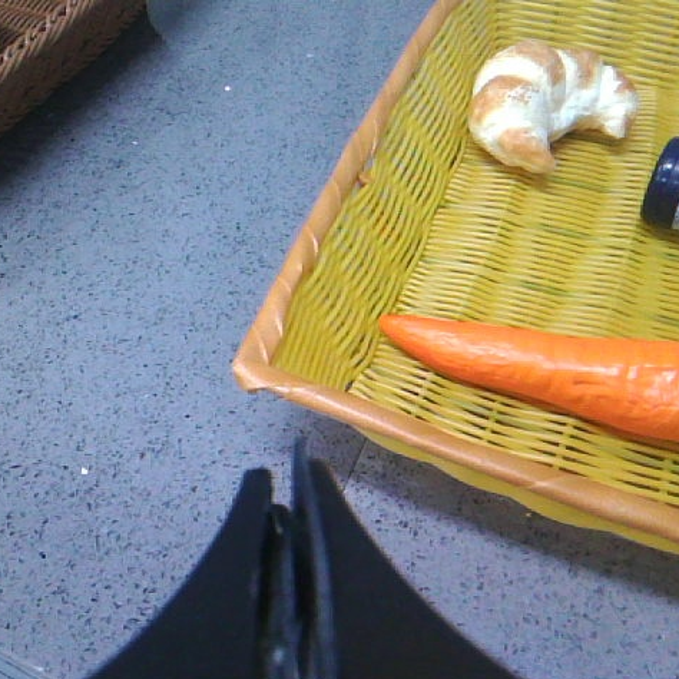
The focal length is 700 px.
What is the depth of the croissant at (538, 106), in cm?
40.9
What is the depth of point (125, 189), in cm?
43.6
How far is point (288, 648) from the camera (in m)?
0.099
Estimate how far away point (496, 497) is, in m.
0.308
